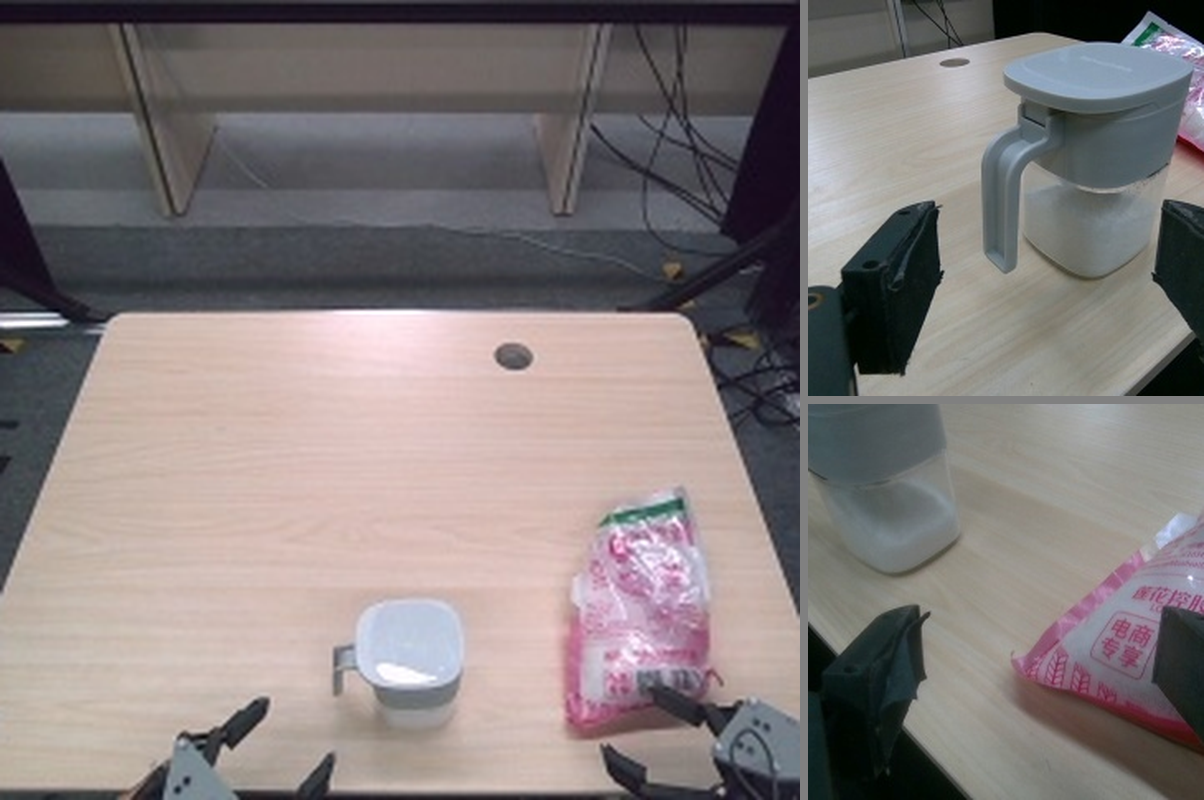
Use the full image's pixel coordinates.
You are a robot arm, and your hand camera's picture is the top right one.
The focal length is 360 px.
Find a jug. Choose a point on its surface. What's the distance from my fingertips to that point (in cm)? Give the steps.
Where the fingertips would meet: at (1051, 221), depth ~ 11.4 cm
Jug: at (1089, 155), depth ~ 16.1 cm
Ahead = object depth - fingertip depth = 16.1 - 11.4 = 4.7 cm
Right of the fingertips ~ 2.1 cm
Down from the fingertips ~ -2.6 cm
Distance = sqrt(ahead**2 + right**2 + down**2) = sqrt(4.7**2 + 2.1**2 + (-2.6)**2) = 5.8 cm
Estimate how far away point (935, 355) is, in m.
0.176
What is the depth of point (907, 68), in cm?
56.4
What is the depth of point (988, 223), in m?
0.186
